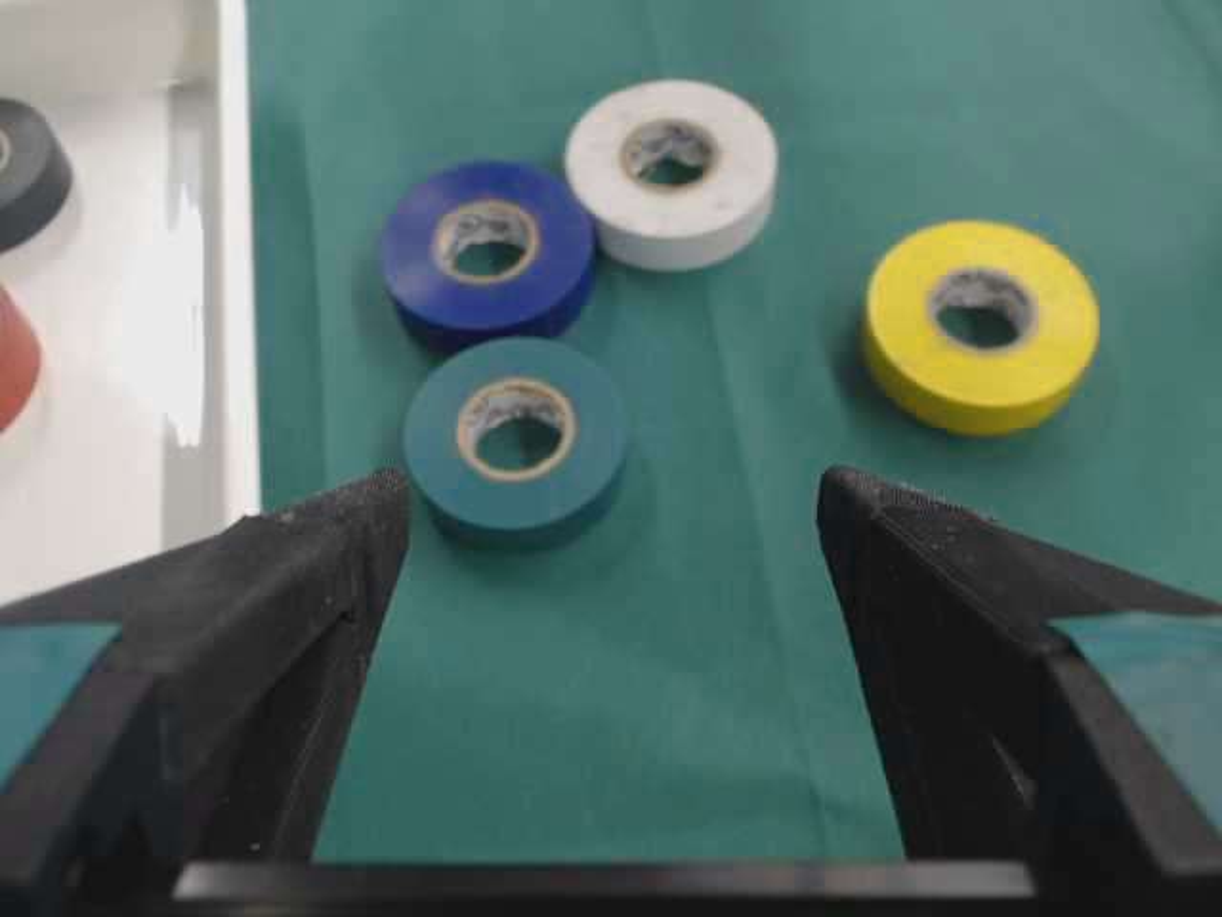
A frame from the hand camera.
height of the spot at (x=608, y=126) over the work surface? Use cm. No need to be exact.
Its height is 2 centimetres.

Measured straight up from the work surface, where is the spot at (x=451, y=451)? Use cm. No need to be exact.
Its height is 2 centimetres.

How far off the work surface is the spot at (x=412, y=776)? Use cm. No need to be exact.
Its height is 0 centimetres.

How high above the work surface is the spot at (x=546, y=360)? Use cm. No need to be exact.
It's 2 centimetres up.

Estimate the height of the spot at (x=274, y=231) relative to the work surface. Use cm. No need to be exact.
Its height is 0 centimetres.

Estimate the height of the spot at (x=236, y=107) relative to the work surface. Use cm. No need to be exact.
It's 4 centimetres up.

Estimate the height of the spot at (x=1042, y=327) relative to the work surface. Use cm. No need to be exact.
It's 2 centimetres up.

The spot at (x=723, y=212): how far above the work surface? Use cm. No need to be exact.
Its height is 2 centimetres.

